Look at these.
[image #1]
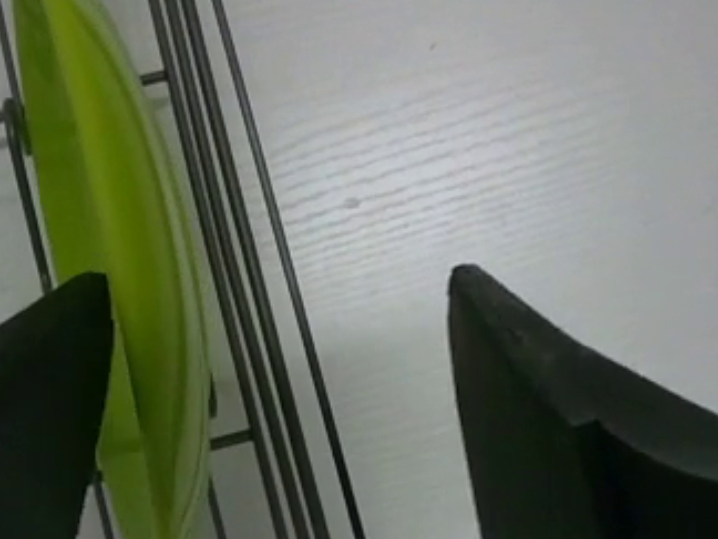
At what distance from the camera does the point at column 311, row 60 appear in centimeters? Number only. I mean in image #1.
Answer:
28.3
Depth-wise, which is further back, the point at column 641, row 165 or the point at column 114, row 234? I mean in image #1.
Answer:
point at column 641, row 165
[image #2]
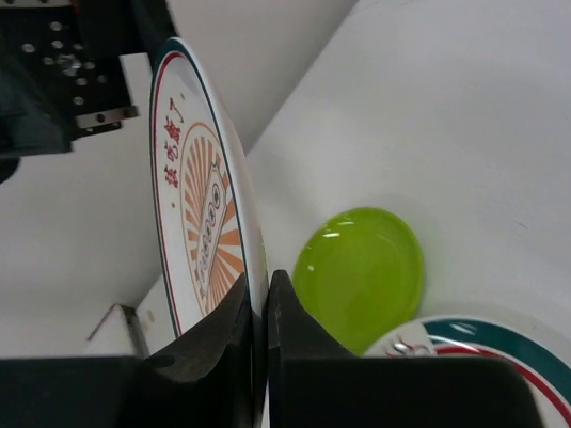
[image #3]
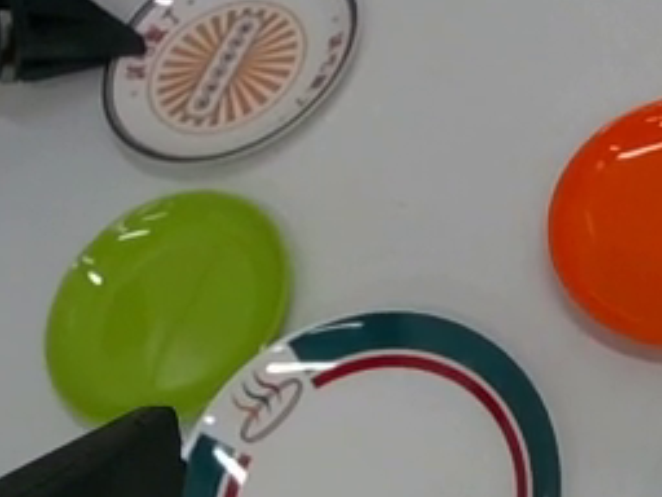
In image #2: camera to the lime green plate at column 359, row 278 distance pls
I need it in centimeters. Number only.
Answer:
41.3
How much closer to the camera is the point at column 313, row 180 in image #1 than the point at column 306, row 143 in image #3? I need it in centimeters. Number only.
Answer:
36.3
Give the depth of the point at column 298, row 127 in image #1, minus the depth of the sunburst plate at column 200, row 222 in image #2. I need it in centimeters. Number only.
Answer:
7.0
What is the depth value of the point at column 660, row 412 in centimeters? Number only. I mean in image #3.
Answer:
46.8
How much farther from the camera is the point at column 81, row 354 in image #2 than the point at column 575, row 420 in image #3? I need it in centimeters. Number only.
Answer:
25.6
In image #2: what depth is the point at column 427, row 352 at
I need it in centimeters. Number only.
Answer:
33.2
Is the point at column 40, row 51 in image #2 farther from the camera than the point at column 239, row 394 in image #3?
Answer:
No.
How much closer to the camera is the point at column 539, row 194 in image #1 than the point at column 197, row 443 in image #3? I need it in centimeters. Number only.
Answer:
26.4
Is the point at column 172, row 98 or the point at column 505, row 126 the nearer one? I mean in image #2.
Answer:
point at column 172, row 98
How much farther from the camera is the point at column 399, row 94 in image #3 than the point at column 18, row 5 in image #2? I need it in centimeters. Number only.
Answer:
37.5
